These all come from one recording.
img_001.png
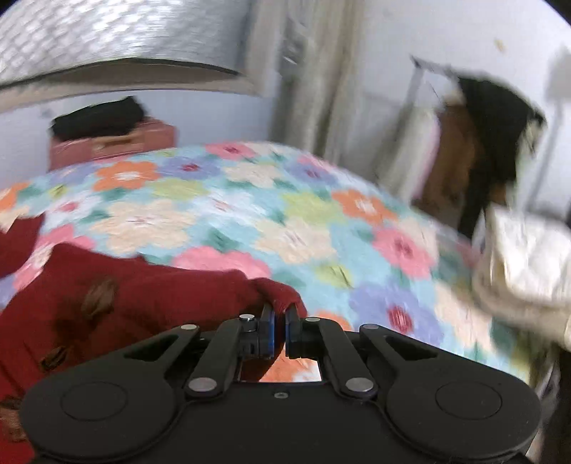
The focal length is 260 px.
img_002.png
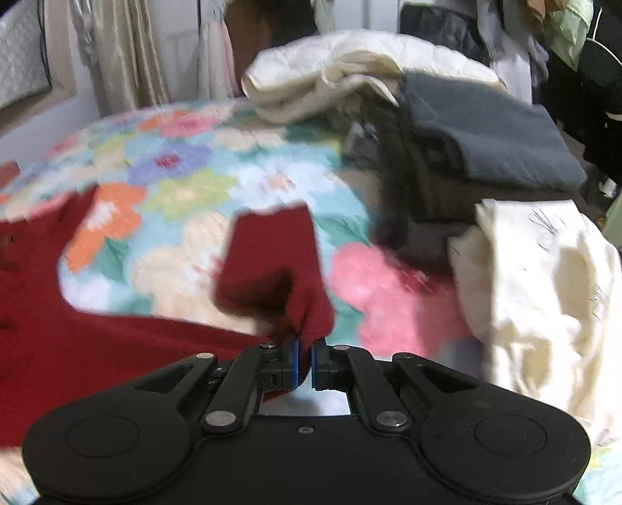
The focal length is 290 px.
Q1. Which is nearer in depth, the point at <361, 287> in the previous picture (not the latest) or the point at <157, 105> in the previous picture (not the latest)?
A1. the point at <361, 287> in the previous picture (not the latest)

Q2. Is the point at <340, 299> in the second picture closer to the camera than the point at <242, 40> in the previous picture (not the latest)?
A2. yes

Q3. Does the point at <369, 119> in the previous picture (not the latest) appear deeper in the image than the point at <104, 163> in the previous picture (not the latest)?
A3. yes

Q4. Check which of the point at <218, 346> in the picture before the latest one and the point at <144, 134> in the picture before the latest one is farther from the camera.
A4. the point at <144, 134> in the picture before the latest one

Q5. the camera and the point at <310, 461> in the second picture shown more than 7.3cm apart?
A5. no

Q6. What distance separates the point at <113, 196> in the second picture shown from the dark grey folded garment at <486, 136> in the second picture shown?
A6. 48.4cm

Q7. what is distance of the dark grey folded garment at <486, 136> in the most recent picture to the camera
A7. 23.4cm

